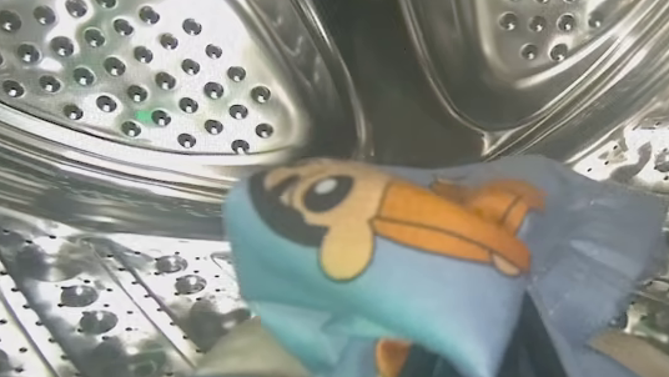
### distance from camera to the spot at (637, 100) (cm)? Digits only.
31.0

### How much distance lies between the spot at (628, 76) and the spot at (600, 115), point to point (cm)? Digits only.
2.5

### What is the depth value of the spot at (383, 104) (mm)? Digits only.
332

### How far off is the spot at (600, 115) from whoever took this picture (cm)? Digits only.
31.9

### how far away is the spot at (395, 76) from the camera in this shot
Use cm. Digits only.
32.3

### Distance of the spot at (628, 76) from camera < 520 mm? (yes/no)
Yes.

